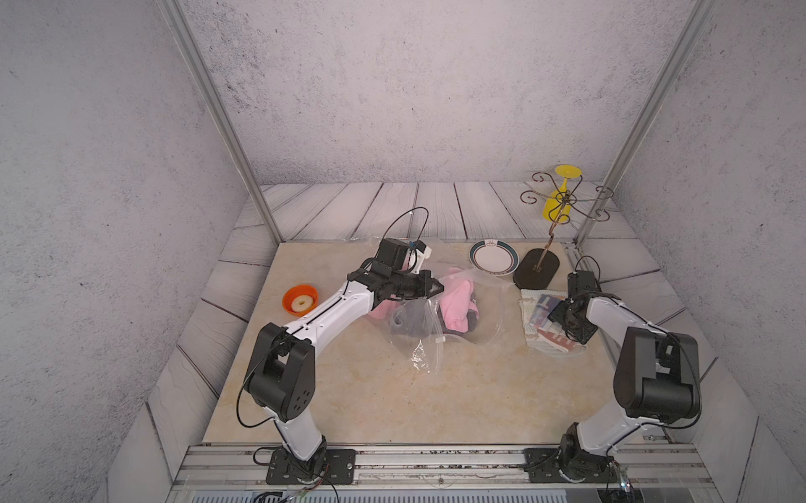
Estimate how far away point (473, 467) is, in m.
0.756
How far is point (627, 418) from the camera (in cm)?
50.5
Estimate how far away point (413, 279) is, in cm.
75.5
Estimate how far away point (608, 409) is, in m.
0.562
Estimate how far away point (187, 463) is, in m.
0.763
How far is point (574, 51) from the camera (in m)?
0.795
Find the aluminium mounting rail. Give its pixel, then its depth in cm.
(681, 466), 75.6 cm
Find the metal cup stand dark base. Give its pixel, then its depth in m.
(542, 265), 1.111 m
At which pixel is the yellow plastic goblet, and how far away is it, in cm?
(557, 206), 89.1 cm
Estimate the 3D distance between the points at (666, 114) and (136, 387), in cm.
139.5
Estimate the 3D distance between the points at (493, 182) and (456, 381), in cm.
66.2
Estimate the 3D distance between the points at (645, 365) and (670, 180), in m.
0.614
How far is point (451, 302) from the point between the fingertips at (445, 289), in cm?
7.4
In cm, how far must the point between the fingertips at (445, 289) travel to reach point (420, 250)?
12.7
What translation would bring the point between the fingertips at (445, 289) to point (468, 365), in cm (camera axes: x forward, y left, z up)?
8.0, -7.5, -22.4
